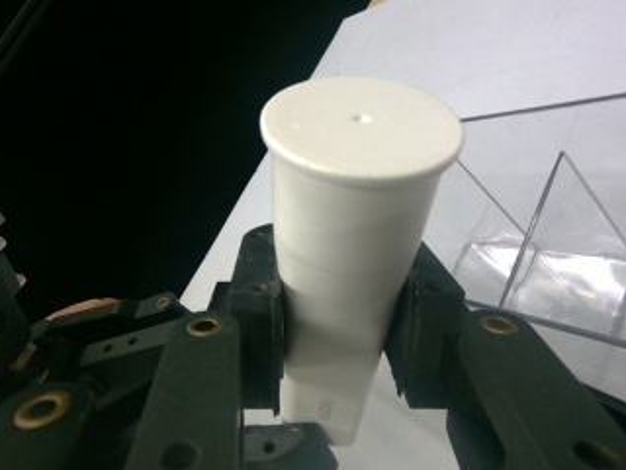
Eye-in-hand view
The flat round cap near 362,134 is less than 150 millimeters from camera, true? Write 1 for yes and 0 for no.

1

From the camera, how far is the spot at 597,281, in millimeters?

192 millimeters

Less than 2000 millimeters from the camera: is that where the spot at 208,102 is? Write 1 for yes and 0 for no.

1

